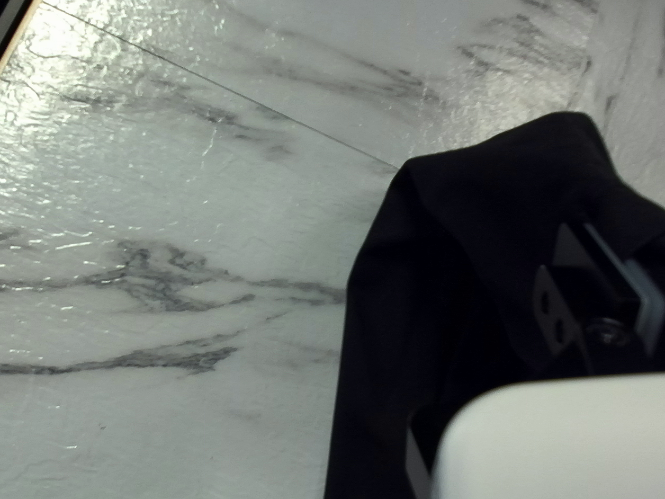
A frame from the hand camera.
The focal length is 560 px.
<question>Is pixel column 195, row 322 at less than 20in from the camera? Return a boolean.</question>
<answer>true</answer>
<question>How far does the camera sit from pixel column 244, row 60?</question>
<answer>12.7in</answer>
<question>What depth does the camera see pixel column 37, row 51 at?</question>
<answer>11.8in</answer>
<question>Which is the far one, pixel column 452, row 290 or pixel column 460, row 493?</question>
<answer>pixel column 452, row 290</answer>
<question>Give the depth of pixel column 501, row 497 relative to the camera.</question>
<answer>2.6in</answer>
